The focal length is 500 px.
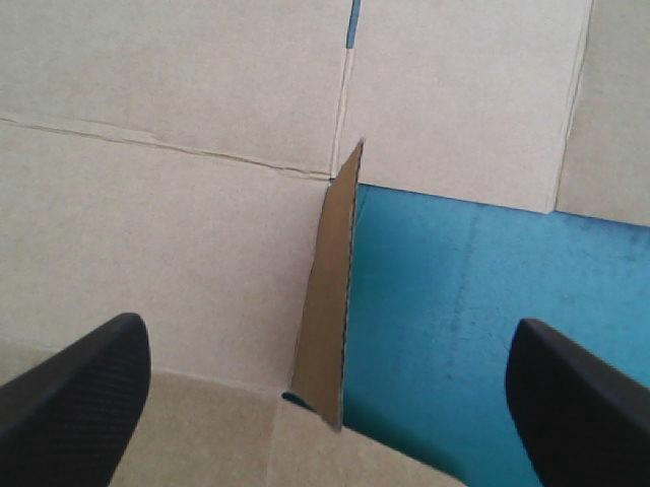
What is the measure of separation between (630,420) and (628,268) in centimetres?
18.1

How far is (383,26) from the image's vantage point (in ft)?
0.78

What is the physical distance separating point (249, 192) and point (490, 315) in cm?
12.9

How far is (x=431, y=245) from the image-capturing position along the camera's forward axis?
0.24m

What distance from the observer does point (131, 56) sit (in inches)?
9.73

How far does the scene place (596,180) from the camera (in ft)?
0.76

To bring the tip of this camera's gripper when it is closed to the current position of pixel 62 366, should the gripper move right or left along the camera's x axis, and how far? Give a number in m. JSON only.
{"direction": "left", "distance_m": 0.049}

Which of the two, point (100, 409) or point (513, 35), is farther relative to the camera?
point (513, 35)

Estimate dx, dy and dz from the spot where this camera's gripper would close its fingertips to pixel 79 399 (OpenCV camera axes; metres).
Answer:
(-0.045, 0.000, -0.032)

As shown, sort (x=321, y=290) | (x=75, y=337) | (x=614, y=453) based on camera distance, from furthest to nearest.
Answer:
(x=75, y=337) > (x=321, y=290) > (x=614, y=453)

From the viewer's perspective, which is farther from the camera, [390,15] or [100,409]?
[390,15]

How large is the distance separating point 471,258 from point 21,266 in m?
0.22

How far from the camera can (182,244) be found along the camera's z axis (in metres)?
0.25

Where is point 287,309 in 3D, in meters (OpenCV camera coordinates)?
(-0.018, 0.044, 0.245)

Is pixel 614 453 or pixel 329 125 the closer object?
pixel 614 453

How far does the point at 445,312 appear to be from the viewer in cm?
24.0

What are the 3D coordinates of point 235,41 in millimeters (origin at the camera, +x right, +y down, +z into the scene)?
(-43, -87, 243)

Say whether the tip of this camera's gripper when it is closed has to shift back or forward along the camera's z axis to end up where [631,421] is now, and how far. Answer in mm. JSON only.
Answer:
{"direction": "back", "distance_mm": 44}

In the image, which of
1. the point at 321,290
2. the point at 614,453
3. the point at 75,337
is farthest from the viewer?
the point at 75,337

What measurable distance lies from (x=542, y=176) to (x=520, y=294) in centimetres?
5.6

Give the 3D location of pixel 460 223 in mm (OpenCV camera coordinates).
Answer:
(65, 2, 238)

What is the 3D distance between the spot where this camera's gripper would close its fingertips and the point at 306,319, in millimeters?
114

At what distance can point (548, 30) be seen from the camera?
0.765 ft

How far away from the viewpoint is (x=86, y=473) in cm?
9.4

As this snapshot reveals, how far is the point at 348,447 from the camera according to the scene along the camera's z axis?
245 mm

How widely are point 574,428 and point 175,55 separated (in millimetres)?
226

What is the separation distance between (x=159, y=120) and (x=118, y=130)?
2.1cm
